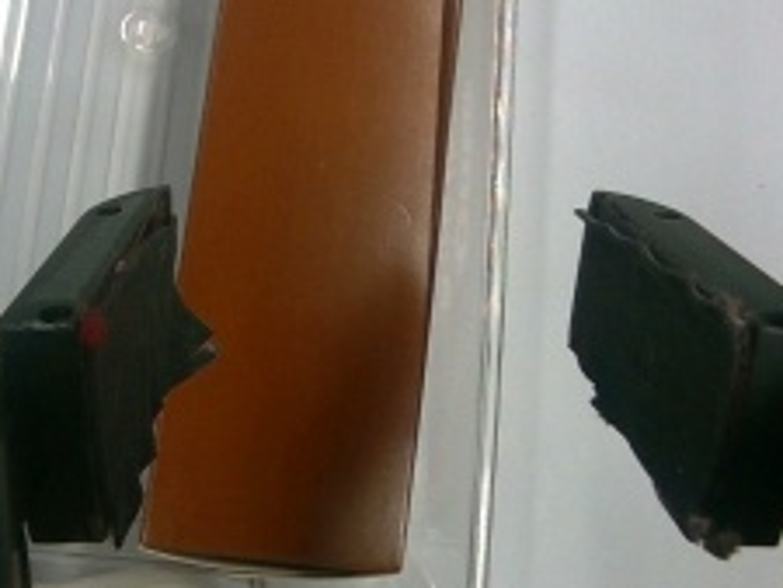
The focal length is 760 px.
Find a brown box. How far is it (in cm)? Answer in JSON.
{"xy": [280, 485], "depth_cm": 13.7}
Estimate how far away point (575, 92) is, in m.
0.214
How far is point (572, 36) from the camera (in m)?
0.216
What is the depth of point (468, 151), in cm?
20.9
